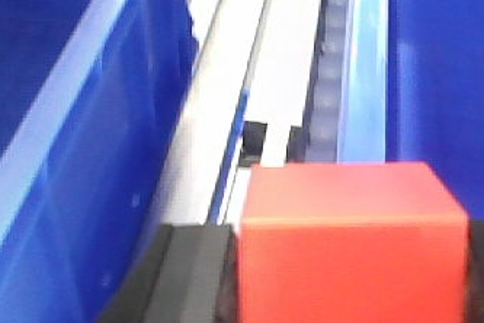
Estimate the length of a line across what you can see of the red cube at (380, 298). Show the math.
Real size ≈ 3.2 cm
Edge pixels: (240, 300), (463, 297)
Size in pixels = √((463 - 240)² + (300 - 297)²) = 223 px
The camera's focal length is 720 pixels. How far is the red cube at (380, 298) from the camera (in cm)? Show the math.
Depth = focal length × real size / size in pixels = 720 × 3.2 / 223 = 10.3 cm
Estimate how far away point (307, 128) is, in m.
0.54
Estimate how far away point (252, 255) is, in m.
0.10
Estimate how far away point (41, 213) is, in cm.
28.9
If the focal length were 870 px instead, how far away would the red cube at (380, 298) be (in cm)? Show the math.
Depth = focal length × real size / size in pixels = 870 × 3.2 / 223 = 12.5 cm
